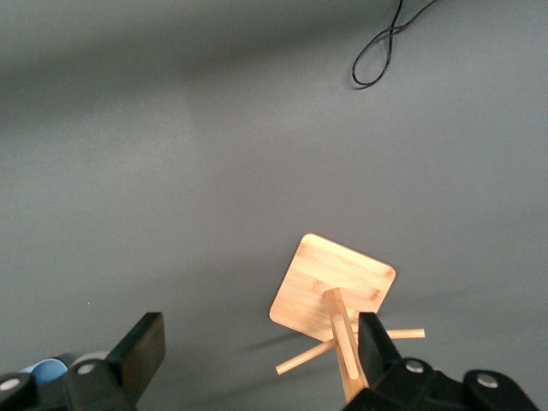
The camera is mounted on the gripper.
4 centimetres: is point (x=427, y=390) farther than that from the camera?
yes
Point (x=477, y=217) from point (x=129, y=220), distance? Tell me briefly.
Looks like 56.3 centimetres.
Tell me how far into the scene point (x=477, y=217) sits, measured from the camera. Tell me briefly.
52.3 centimetres or so.
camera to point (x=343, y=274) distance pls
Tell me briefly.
54.0 centimetres from the camera.
